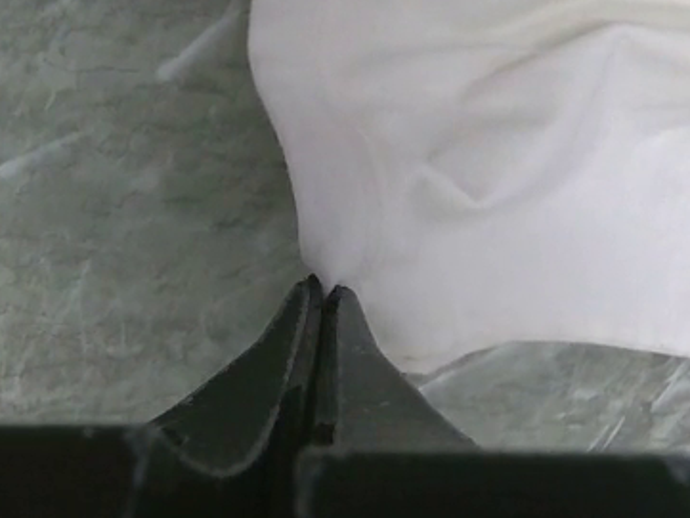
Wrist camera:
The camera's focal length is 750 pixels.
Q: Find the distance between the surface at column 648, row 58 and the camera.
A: 21.4 cm.
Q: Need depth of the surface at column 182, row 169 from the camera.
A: 19.0 cm.
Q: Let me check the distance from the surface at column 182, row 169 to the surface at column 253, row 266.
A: 3.5 cm.
